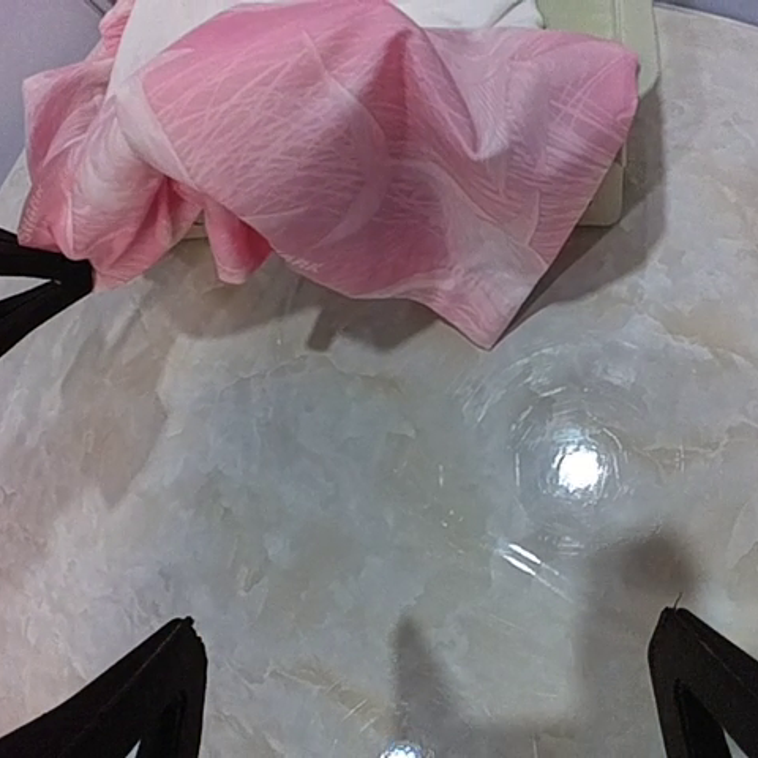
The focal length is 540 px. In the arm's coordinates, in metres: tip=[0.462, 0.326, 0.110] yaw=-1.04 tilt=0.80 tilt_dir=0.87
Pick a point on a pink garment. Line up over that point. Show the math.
Pink garment: at (411, 161)
Spot straight below the gripper: (517, 601)
Error right in the picture ≈ -0.008 m
Error up in the picture ≈ 0.128 m
Picture right, in the arm's axes = (cos(yaw), sin(yaw)) = (cos(-1.04), sin(-1.04)) = (0.506, -0.862)
Picture up, in the arm's axes = (-sin(yaw), cos(yaw)) = (0.862, 0.506)
Move = error right × picture right + error up × picture up = -0.008 × (0.506, -0.862) + 0.128 × (0.862, 0.506) = (0.106, 0.072) m
Goal = tip + move = (0.462, 0.326) + (0.106, 0.072) = (0.568, 0.398) m
Length of the move = √(0.106² + 0.072²) = 0.128 m
Lined up to begin with (within 0.02 m)? 0.128 ≥ 0.02, so no
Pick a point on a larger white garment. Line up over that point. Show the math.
Larger white garment: at (158, 22)
Spot straight below the gripper: (517, 601)
Error right in the picture ≈ -0.150 m
Error up in the picture ≈ 0.280 m
Picture right, in the arm's axes = (cos(yaw), sin(yaw)) = (cos(-1.04), sin(-1.04)) = (0.506, -0.862)
Picture up, in the arm's axes = (-sin(yaw), cos(yaw)) = (0.862, 0.506)
Move = error right × picture right + error up × picture up = -0.150 × (0.506, -0.862) + 0.280 × (0.862, 0.506) = (0.165, 0.271) m
Goal = tip + move = (0.462, 0.326) + (0.165, 0.271) = (0.627, 0.597) m
Length of the move = √(0.165² + 0.271²) = 0.317 m
Lined up to begin with (within 0.02 m)? 0.317 ≥ 0.02, so no
